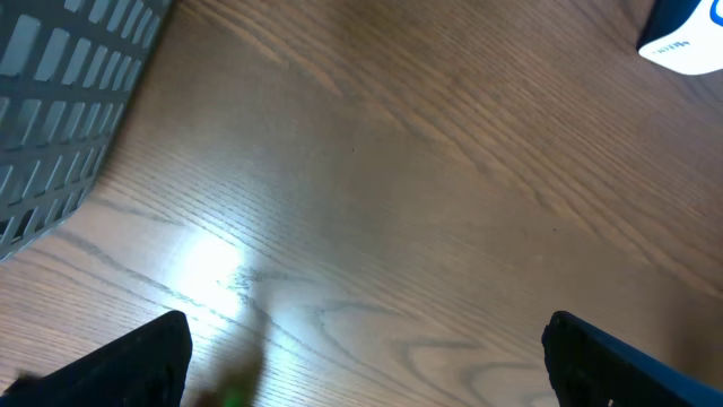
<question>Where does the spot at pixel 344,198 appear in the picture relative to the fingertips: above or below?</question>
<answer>above</answer>
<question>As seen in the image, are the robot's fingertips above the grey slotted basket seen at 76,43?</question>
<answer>no</answer>
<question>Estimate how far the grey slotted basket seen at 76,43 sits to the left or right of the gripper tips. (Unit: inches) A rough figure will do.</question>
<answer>left by 6</answer>
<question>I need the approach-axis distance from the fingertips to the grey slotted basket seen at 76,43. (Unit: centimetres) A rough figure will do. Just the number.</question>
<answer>14</answer>
